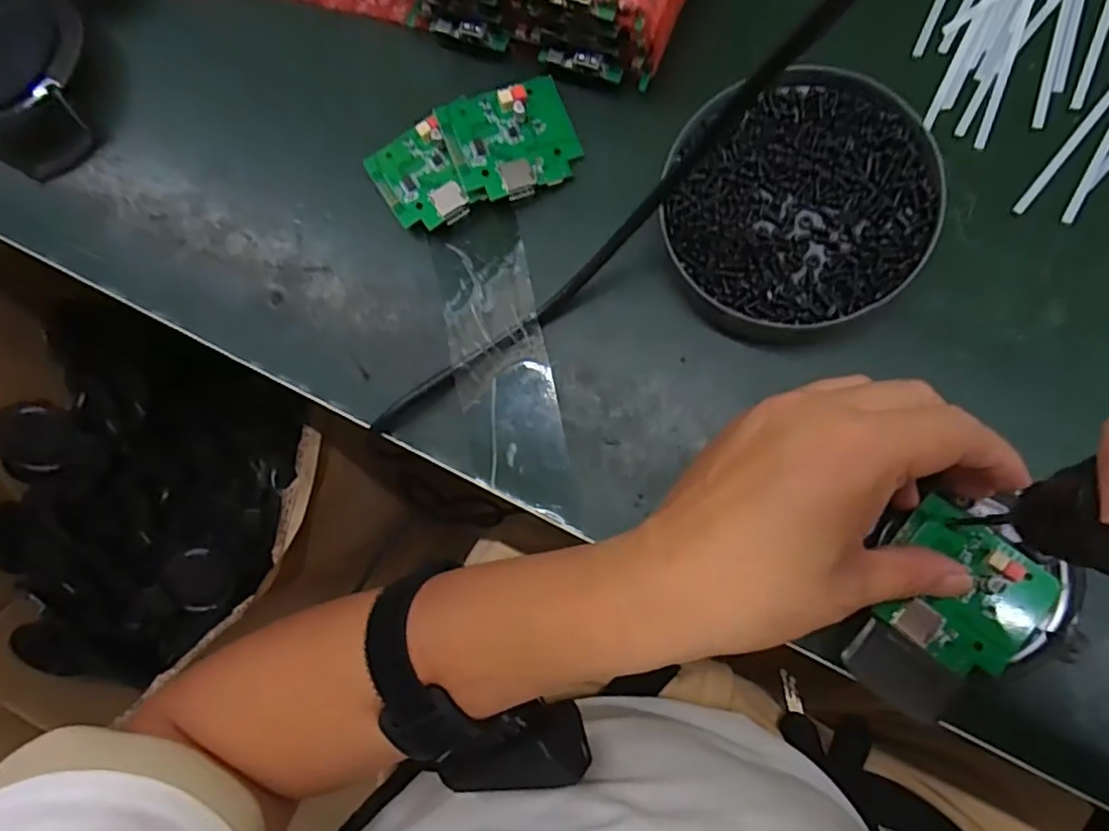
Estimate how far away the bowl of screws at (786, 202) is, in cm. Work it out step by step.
Edges: (911, 106), (714, 324)
Real size ~ 12.8 cm
Size in pixels = sqrt((911 - 714)**2 + (324 - 106)**2) = 294 px
Focal length ~ 640 px
Distance from the camera = focal length * real size / size in pixels = 640 * 12.8 / 294 = 27.9 cm
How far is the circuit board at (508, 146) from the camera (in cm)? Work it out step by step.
Edges: (452, 159), (571, 121)
Real size ~ 5.9 cm
Size in pixels = sqrt((571 - 452)**2 + (159 - 121)**2) = 125 px
Distance from the camera = focal length * real size / size in pixels = 640 * 5.9 / 125 = 30.2 cm
